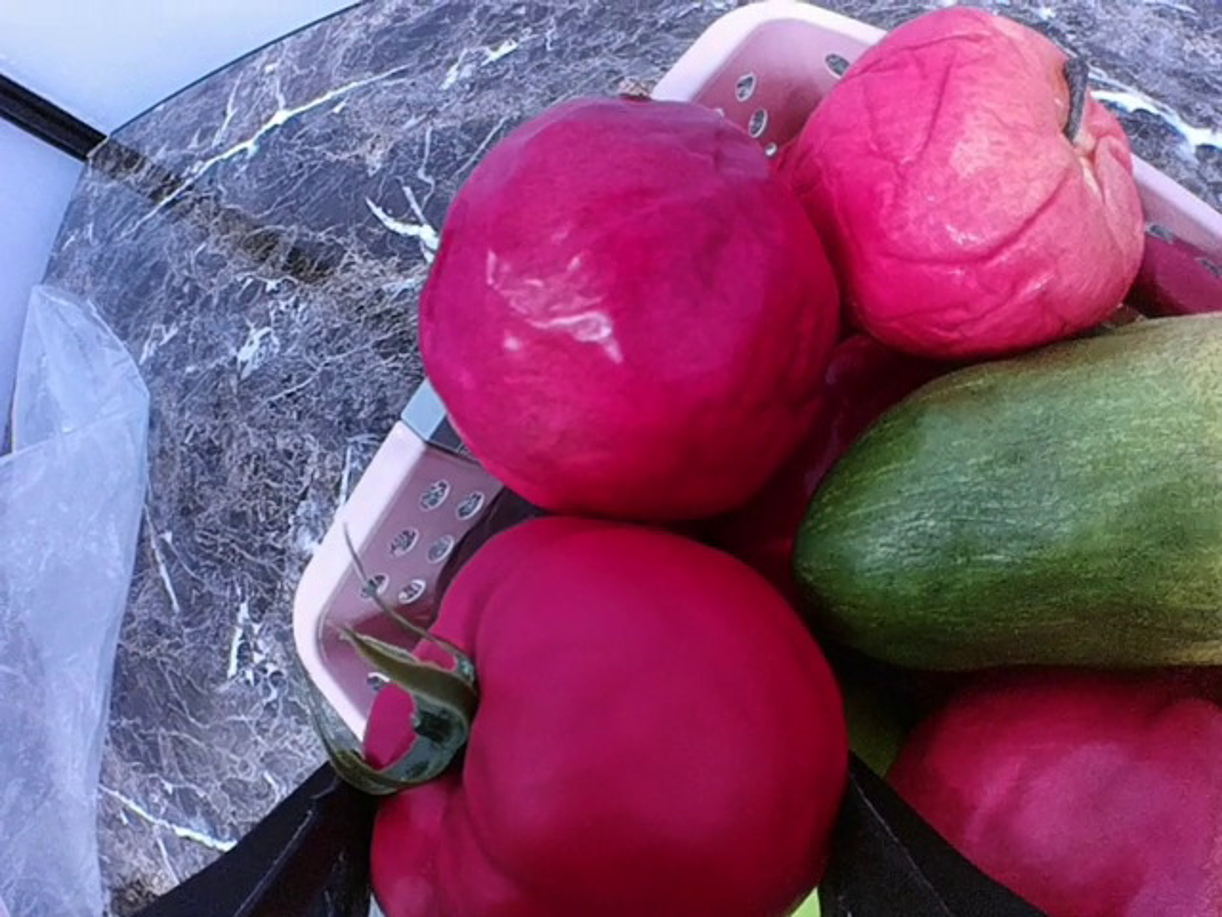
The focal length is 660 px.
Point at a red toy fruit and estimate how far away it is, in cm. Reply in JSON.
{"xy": [631, 300], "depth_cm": 8.5}
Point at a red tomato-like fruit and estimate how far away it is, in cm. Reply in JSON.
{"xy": [655, 765], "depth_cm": 6.6}
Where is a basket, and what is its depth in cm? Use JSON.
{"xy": [766, 62], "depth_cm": 14.1}
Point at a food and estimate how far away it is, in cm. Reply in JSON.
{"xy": [1024, 514], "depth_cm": 7.1}
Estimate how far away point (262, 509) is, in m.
0.274
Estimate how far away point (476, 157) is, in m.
0.266
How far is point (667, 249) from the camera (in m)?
0.085
